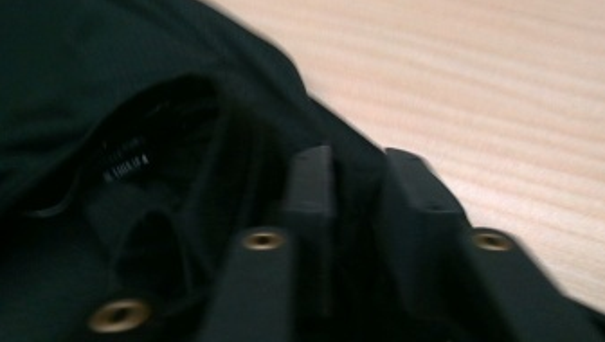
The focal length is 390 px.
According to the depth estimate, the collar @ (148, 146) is 15.3 cm from the camera.
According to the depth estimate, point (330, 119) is 15.6 cm from the camera.
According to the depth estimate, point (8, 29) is 19.8 cm from the camera.
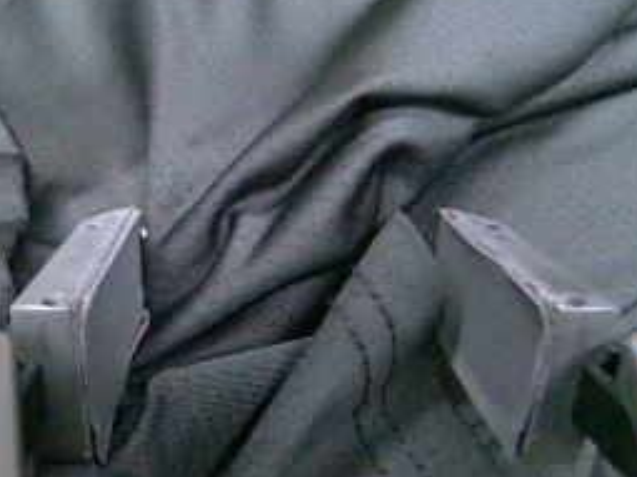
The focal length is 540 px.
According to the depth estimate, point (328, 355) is 9.9 cm from the camera.
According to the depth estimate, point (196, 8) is 17.1 cm from the camera.
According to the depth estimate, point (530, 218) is 13.3 cm from the camera.
